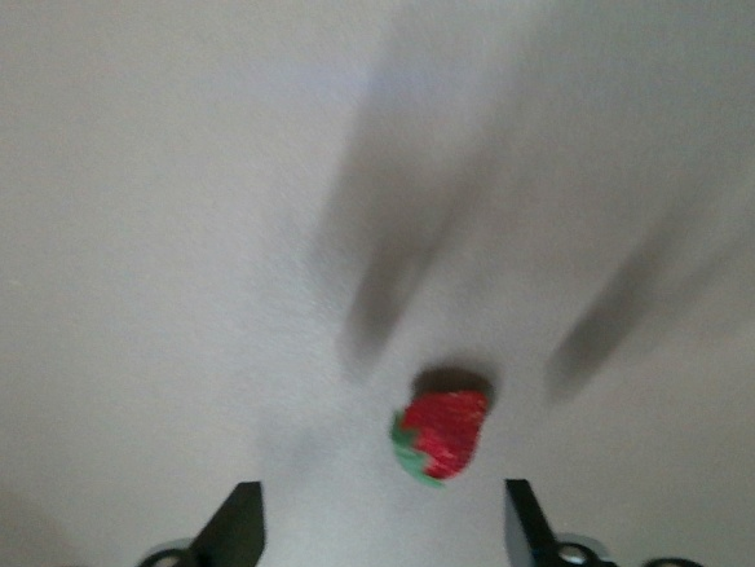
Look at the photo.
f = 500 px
**How far left or right of the fingertips is the red strawberry? Measure in cm. Just the number. Count right as positive.**
+1.7

**Checking: how far is the red strawberry from my camera right now? Measure in cm. Just the number.**
16.7

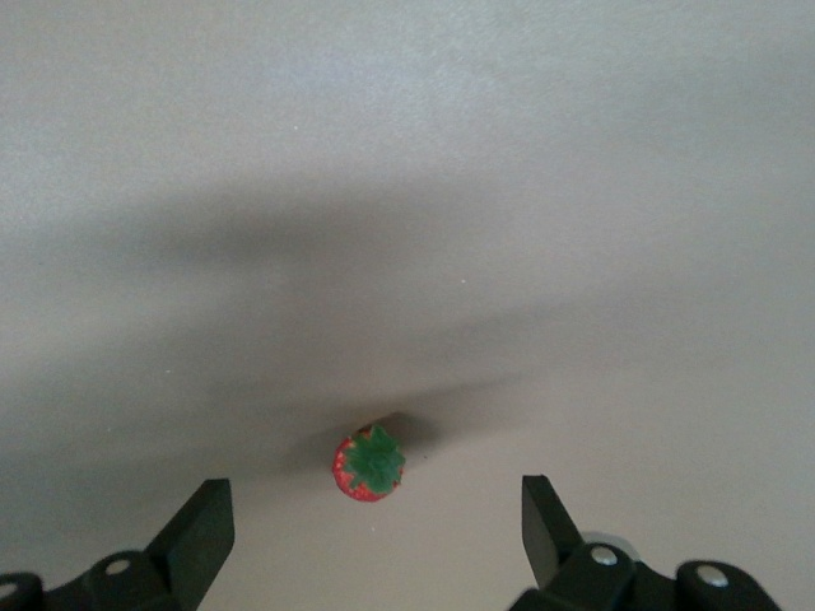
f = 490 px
**How far left or right of the fingertips is the strawberry? Measure in cm. Just the number. Use signs: + is right.**
-0.7

**Checking: how far is the strawberry from my camera right now? Measure in cm. Just the number.**
22.8

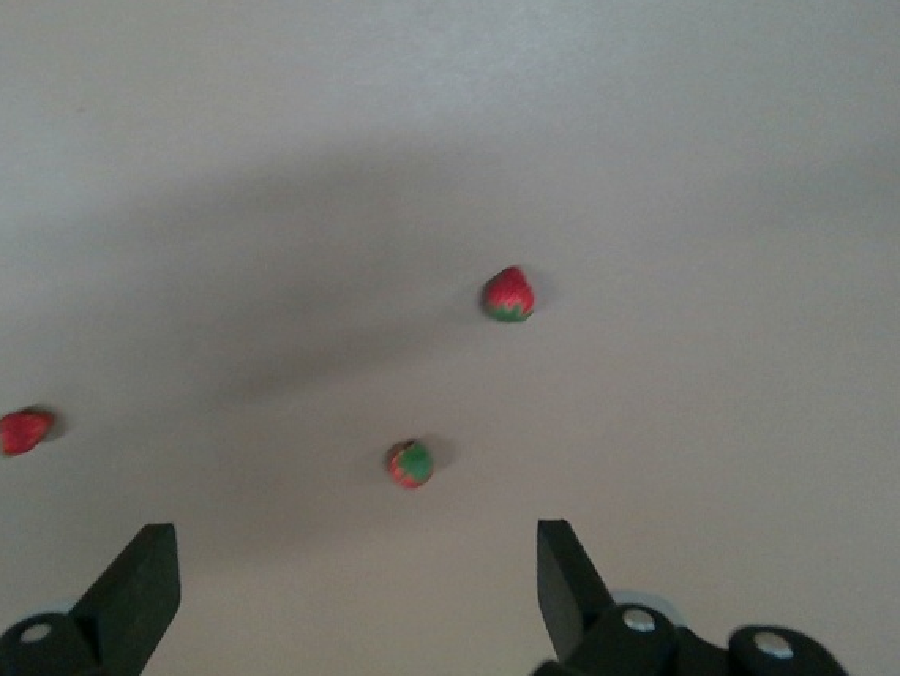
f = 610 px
**How far left or right of the fingertips is the red strawberry at pixel (509, 297)? Measure in cm. Just the number. Positive means right.**
+8.7

**Checking: how far is the red strawberry at pixel (509, 297) from my camera right now? Measure in cm. Just the number.**
41.0

